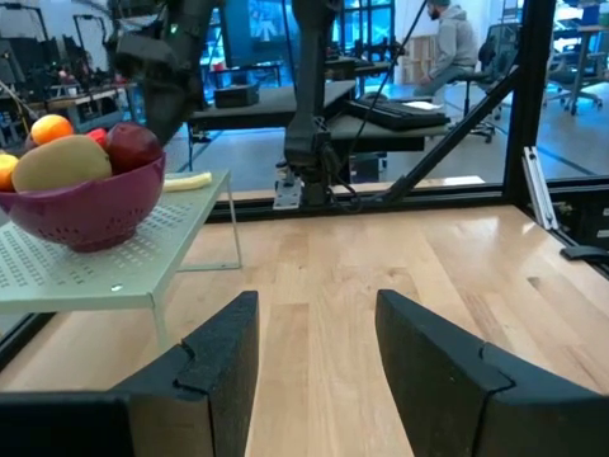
1. find the forward offset of the tan oval fruit at (66, 163) from the fingertips along the gripper's axis
Round it.
approx. 21 cm
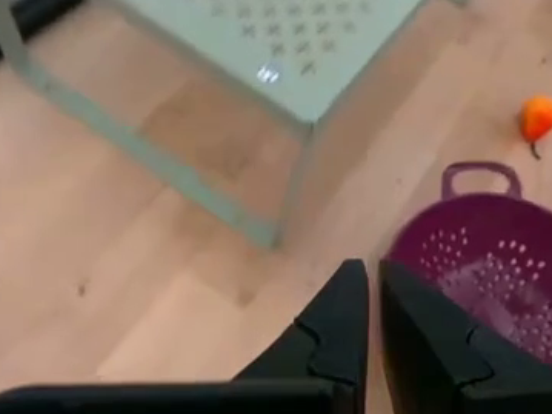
2. find the forward offset of the colander at (505, 256) from the fingertips along the gripper's axis
Round it.
approx. 18 cm
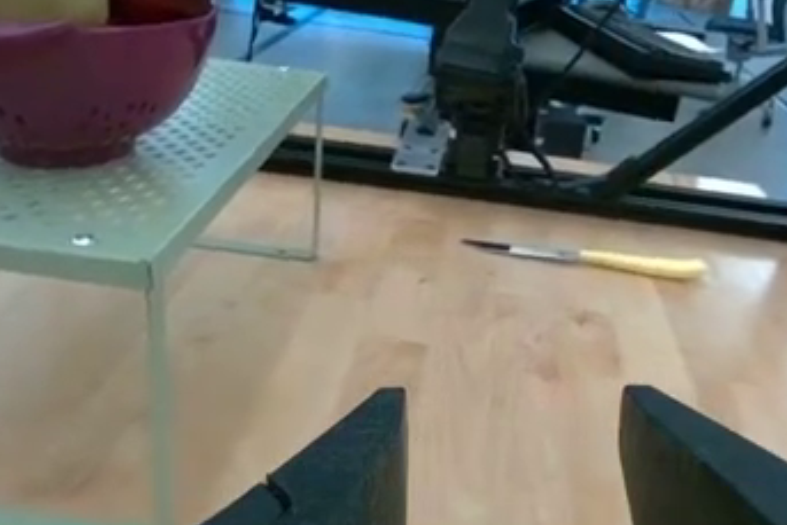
3. find the forward offset of the dark red colander bowl at (56, 90) from the fingertips along the gripper's axis
Round it.
approx. 20 cm
